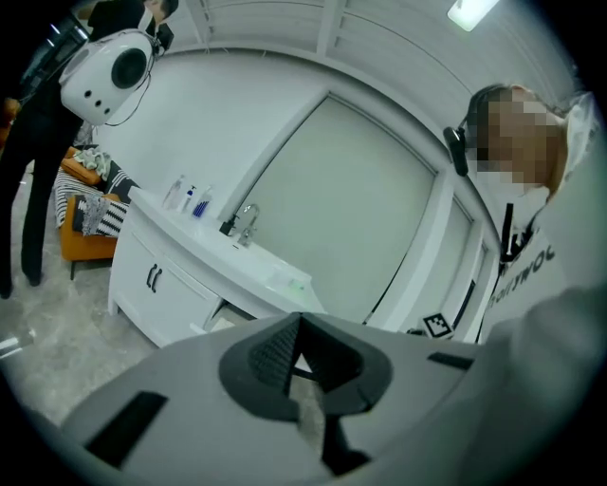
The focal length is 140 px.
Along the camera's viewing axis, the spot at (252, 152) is 35.5 in out.
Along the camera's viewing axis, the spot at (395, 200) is 47.0 in out.
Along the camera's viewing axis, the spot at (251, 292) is 17.2 in out.
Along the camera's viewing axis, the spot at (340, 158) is 44.6 in out.
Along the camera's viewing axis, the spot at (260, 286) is 17.3 in out.
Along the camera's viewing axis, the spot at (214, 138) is 34.3 in out.
